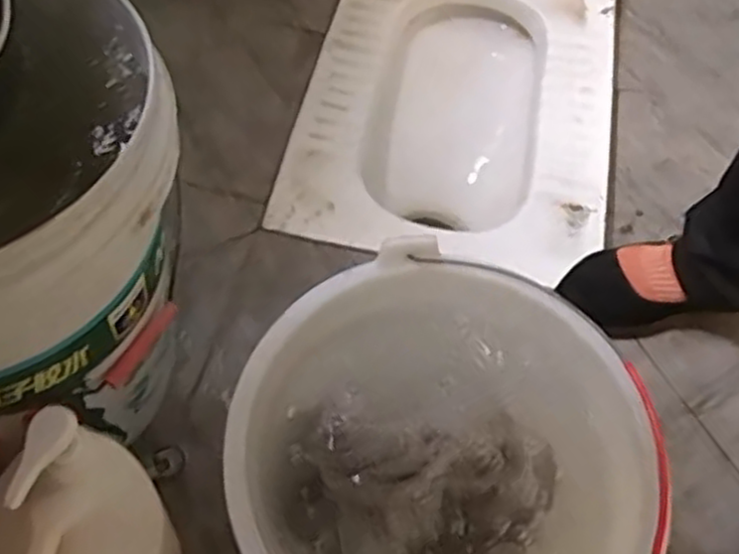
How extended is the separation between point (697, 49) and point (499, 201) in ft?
1.16

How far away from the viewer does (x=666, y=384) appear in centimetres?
79.8

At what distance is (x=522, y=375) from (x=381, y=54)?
1.971 ft

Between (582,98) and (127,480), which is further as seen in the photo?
(582,98)

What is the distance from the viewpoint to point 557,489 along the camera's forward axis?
56.8 centimetres

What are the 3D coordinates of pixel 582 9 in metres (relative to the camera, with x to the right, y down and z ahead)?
(0.316, -0.398, 1.108)

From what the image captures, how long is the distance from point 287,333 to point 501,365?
6.95 inches

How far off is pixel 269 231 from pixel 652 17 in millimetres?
654

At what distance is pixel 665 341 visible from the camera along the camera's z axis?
32.40 inches

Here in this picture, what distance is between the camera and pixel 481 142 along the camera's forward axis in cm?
109.4

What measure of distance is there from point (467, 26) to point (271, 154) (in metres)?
0.41

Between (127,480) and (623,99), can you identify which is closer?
(127,480)

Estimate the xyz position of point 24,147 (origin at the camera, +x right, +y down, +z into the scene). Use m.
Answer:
(-0.240, -0.090, 0.509)

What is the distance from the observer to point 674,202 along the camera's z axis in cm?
92.2

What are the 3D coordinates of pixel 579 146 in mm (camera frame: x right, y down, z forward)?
(272, -169, 974)

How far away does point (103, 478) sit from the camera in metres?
0.52

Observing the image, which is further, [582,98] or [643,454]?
[582,98]

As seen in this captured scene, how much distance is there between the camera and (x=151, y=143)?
44.8cm

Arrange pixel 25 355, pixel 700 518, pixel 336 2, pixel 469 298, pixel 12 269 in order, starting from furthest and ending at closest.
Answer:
pixel 336 2 → pixel 700 518 → pixel 469 298 → pixel 25 355 → pixel 12 269

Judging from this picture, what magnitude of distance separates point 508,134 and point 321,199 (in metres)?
0.35

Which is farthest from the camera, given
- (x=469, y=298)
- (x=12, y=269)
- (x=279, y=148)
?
(x=279, y=148)

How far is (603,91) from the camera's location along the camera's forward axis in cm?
103.0

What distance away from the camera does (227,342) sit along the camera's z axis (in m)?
0.76
